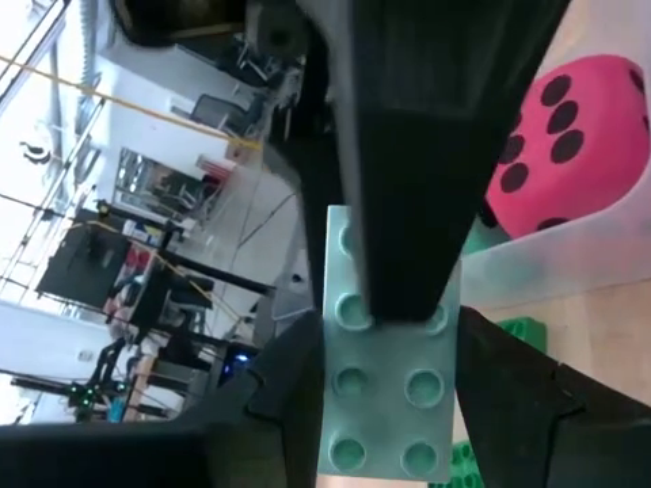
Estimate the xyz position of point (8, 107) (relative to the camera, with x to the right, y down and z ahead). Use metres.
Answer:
(-2.718, -1.170, 3.855)

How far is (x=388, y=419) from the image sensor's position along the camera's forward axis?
0.097 metres

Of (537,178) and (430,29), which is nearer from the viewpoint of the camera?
(430,29)

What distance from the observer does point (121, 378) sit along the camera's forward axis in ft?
9.001

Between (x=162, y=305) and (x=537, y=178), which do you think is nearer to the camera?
(x=537, y=178)

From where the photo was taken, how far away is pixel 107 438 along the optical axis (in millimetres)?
35

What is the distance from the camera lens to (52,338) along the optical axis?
2.907 metres

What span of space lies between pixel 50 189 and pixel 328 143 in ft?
15.126

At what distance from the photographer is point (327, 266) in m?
0.100

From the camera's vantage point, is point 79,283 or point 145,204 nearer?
point 79,283

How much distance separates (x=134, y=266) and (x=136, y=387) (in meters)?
0.794

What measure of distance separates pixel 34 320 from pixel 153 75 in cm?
249.4

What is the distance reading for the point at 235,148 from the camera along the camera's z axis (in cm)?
441.2

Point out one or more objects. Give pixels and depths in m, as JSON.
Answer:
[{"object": "red die", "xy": [577, 129], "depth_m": 0.194}, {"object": "pale mint brick", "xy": [387, 395], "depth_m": 0.097}]

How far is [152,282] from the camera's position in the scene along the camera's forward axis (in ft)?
9.297

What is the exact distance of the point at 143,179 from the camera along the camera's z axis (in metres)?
4.323

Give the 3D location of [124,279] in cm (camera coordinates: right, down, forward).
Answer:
(-129.6, 23.3, 287.0)
